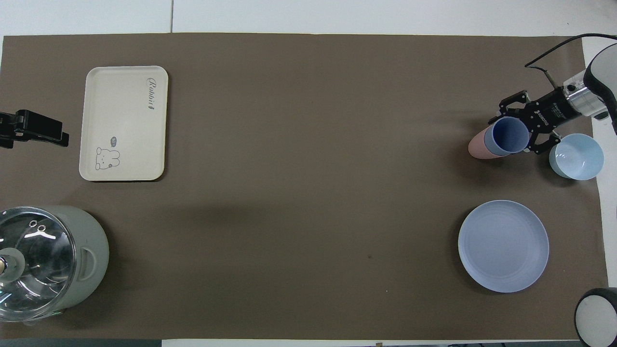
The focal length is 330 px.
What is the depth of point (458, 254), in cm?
82.3
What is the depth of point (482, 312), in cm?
81.7
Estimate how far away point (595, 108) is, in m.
0.655
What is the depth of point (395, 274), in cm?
83.4
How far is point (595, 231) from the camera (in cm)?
84.2
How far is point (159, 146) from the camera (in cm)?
85.7
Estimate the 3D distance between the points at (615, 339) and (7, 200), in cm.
124.1
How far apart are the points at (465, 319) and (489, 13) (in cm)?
81.5
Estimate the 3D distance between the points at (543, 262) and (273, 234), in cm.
67.0
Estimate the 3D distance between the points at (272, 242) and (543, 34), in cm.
91.8
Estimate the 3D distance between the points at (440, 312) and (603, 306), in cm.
42.1
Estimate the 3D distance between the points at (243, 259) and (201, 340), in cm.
22.0
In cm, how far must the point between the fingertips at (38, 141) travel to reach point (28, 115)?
11.7
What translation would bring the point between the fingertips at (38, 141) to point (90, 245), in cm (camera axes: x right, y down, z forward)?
-6.0, 21.2, 21.6
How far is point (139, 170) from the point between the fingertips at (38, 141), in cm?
32.9
